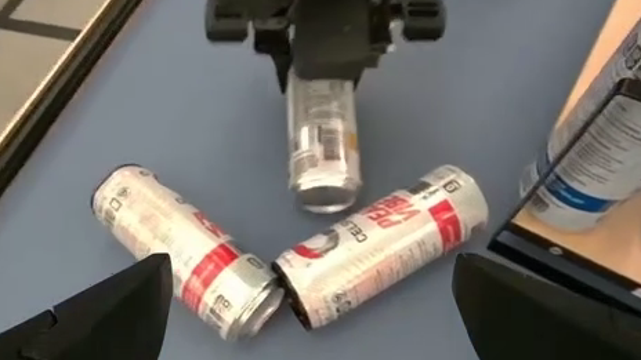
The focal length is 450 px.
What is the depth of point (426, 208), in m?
0.31
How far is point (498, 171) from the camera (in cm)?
38.4
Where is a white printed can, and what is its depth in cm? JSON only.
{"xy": [637, 138], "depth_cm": 21.9}
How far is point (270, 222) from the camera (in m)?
0.37
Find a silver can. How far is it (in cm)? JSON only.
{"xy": [321, 120], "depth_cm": 35.2}
